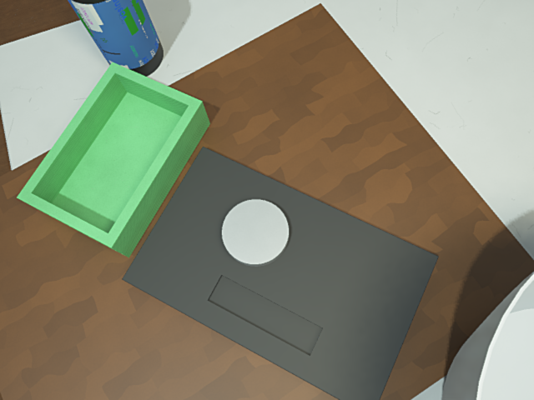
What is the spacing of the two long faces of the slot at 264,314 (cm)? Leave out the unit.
1.9

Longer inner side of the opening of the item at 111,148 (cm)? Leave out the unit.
10.6

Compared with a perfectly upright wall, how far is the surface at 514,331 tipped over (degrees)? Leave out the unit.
90

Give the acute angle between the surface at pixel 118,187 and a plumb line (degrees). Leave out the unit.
90

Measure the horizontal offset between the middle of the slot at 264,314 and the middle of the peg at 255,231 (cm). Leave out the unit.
5.5

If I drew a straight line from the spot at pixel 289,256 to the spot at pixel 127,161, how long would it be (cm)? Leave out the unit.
14.3

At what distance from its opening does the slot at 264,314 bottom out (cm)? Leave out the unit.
0.3

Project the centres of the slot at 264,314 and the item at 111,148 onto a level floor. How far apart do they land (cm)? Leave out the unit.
15.4

